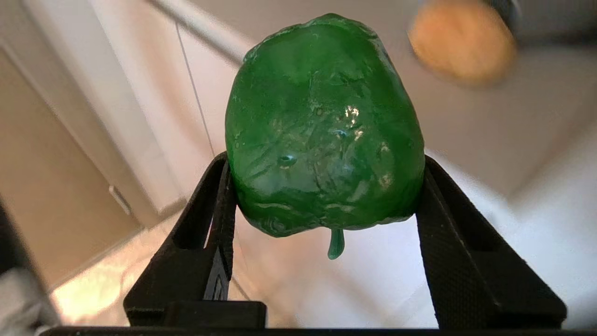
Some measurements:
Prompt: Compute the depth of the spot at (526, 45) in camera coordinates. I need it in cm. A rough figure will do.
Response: 28

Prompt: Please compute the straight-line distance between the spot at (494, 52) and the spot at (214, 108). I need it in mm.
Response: 419

